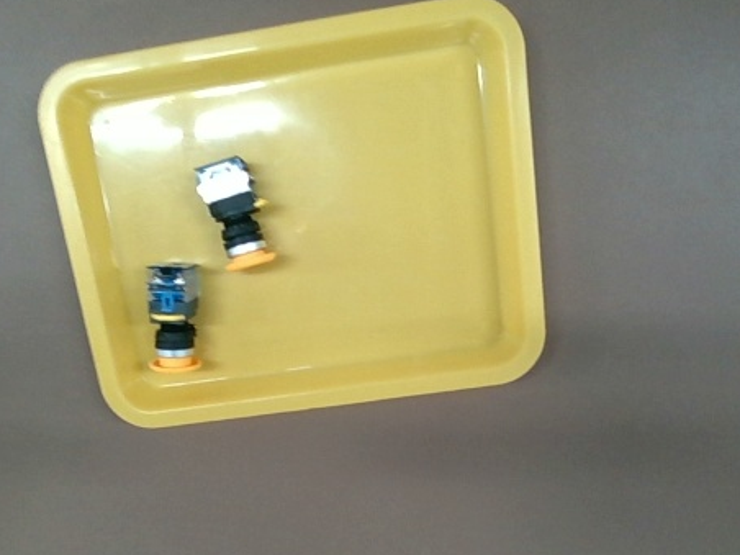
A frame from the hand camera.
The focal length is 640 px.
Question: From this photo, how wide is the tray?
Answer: ~34 centimetres.

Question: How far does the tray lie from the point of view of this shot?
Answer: ~47 centimetres.

